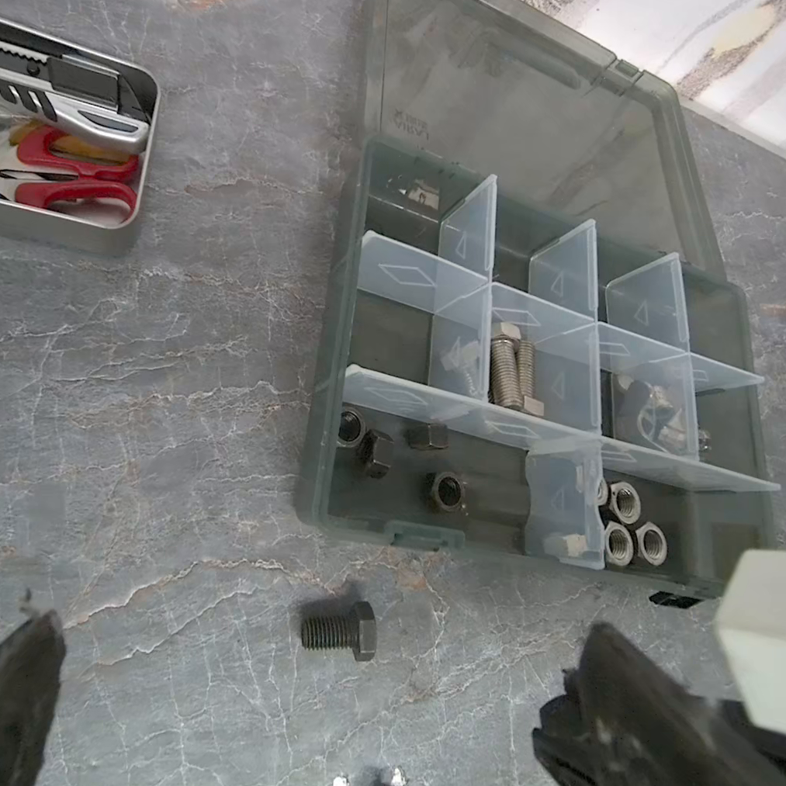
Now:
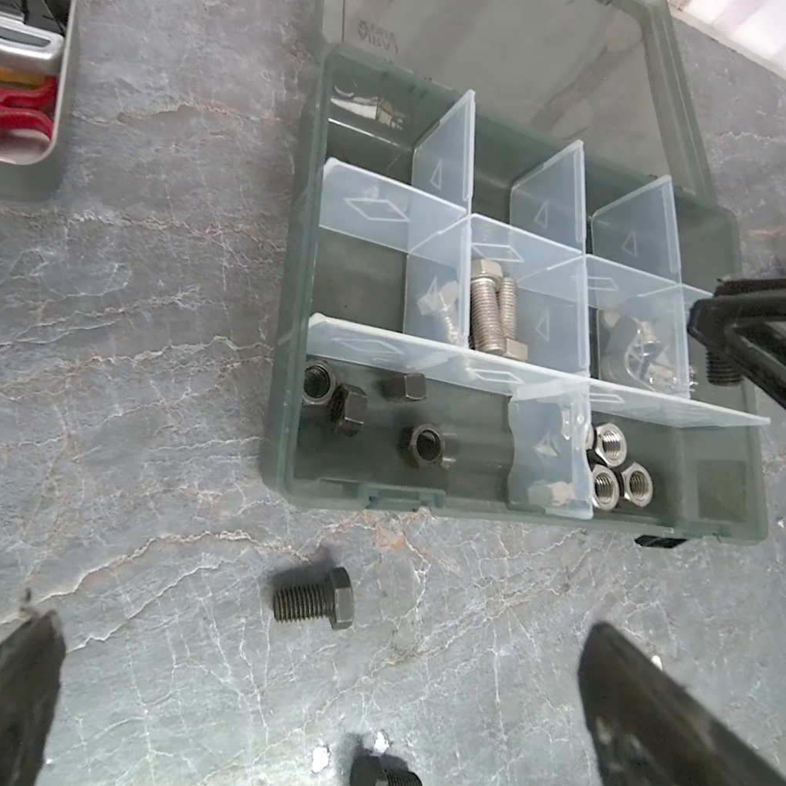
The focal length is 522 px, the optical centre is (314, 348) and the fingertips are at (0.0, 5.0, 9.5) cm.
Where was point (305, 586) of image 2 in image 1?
[331, 617]
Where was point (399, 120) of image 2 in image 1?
[427, 195]
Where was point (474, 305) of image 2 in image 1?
[494, 363]
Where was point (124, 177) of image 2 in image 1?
[188, 239]
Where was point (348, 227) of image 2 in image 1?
[382, 289]
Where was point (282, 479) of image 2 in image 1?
[316, 512]
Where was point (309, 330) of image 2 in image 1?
[345, 379]
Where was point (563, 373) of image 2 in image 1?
[577, 430]
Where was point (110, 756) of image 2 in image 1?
[148, 764]
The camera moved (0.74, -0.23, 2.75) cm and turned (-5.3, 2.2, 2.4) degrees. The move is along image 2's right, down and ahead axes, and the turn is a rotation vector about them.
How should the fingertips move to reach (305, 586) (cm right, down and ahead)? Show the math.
In image 1: (331, 617)
Lens distortion: small, but non-square pixels can throw off triangulation
Depth ≈ 22.7 cm
Right of the camera ≈ -0.4 cm
Down from the camera ≈ 9.7 cm
From the fingertips = (right, down, depth) − fingertips = (-0.4, 9.7, 22.7) − (0.0, 5.0, 9.5) = (-0.4, 4.7, 13.2) cm
Would closing now pinch that exact spot? no
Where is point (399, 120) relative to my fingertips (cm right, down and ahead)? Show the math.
In image 1: (427, 195)
Lens distortion: small, but non-square pixels can throw off triangulation
Depth ≈ 28.1 cm
Right of the camera ≈ 4.6 cm
Down from the camera ≈ -11.5 cm
From the fingertips = (right, down, depth) − fingertips = (4.6, -11.5, 28.1) − (0.0, 5.0, 9.5) = (4.6, -16.5, 18.6) cm
Would closing now pinch that exact spot? no
